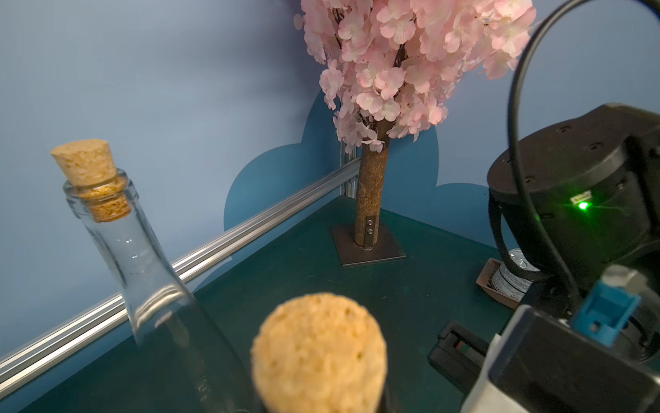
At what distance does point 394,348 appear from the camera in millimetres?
400

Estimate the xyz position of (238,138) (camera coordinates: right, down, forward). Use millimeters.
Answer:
(-174, -118, 509)

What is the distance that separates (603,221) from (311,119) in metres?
0.592

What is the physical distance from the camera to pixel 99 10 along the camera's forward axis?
317 mm

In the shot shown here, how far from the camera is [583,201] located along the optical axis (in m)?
0.128

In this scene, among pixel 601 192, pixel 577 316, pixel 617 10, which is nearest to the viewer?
pixel 577 316

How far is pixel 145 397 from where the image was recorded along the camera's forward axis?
1.114ft

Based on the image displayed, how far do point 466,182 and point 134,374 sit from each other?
0.735m

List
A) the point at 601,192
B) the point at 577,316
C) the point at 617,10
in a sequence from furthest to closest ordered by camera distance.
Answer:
the point at 617,10 → the point at 601,192 → the point at 577,316

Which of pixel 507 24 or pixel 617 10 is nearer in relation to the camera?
pixel 507 24

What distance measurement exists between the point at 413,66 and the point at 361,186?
0.219m

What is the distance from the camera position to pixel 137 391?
1.135 feet

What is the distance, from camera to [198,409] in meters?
0.192

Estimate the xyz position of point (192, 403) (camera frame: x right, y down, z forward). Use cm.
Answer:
(-10.4, 13.9, 18.8)

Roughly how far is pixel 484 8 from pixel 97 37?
434mm

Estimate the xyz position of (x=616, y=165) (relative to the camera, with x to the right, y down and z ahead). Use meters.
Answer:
(0.130, -0.017, 0.124)

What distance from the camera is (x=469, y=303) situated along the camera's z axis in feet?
1.553

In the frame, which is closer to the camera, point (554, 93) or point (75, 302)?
point (75, 302)

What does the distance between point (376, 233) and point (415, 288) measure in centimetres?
14.1

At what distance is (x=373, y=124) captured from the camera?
0.455 metres

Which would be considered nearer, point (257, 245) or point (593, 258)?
point (593, 258)

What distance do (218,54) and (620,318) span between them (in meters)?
0.517

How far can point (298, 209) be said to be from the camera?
625mm
